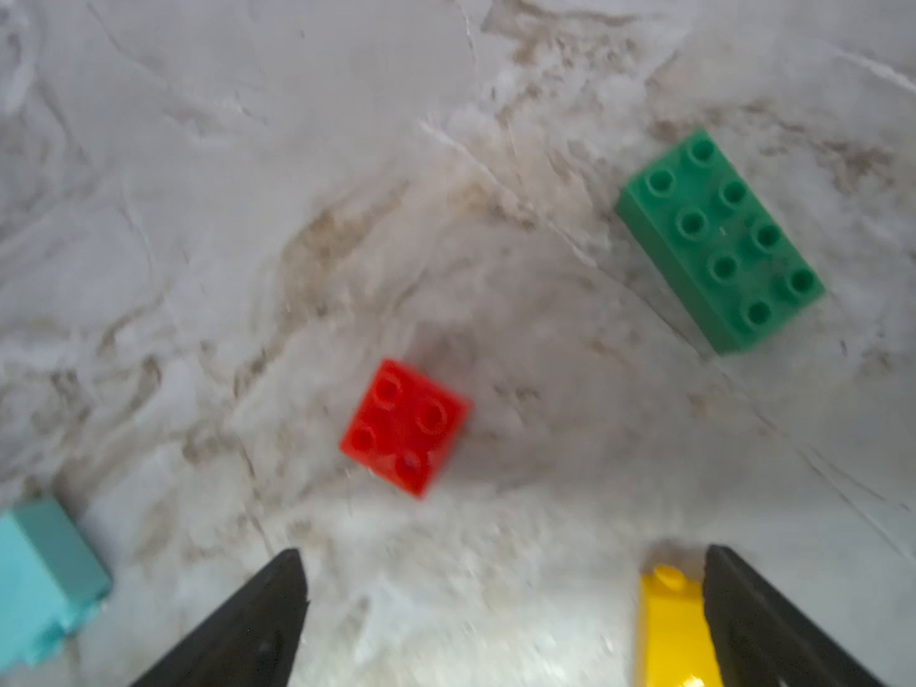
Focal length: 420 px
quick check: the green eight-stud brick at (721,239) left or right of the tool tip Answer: That's right.
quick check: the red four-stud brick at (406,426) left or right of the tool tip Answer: That's left.
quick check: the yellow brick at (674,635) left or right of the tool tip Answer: That's right.
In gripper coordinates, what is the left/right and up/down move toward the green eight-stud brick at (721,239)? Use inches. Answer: The sideways and vertical offset from the gripper's axis to the green eight-stud brick at (721,239) is 3 inches to the right and 2 inches up.
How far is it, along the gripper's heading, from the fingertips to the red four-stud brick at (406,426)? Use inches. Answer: The red four-stud brick at (406,426) is 2 inches ahead.
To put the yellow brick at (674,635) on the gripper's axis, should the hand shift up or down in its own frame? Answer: In gripper coordinates, pointing straight at the yellow brick at (674,635) requires the gripper to move down.
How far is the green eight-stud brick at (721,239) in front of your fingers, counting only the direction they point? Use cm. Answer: Estimated 7 centimeters.
